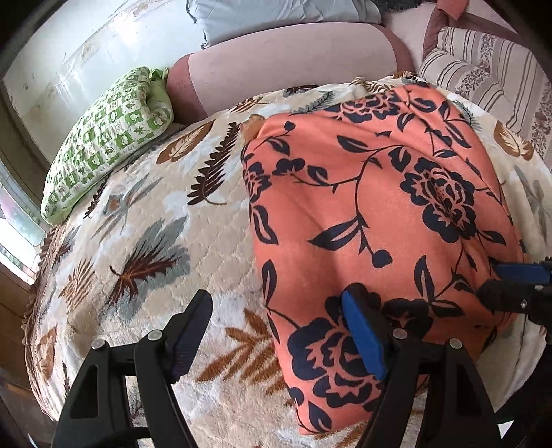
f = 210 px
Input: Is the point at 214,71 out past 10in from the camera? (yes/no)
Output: Yes.
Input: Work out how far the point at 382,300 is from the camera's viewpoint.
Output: 4.1in.
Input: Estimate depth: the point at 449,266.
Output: 3.6in.
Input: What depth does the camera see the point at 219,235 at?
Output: 9.1in.
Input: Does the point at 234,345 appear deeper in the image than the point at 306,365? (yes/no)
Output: Yes.
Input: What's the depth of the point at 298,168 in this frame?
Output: 6.4in.
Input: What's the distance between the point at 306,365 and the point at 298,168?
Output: 5.5in.
